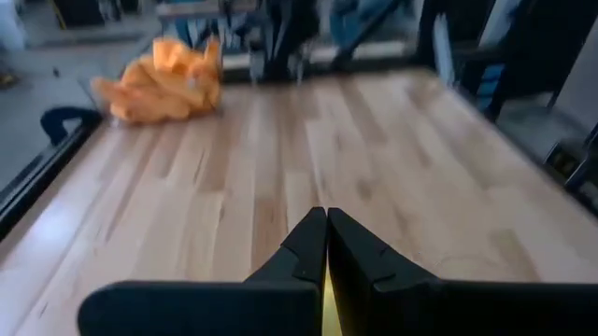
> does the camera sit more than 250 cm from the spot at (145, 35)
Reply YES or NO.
YES
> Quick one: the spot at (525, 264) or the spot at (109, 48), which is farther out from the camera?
the spot at (109, 48)
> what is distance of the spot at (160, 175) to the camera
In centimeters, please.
approximately 47.0 cm
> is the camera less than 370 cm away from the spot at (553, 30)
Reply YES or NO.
YES
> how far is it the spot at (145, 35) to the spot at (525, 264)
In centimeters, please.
approximately 501.2 cm
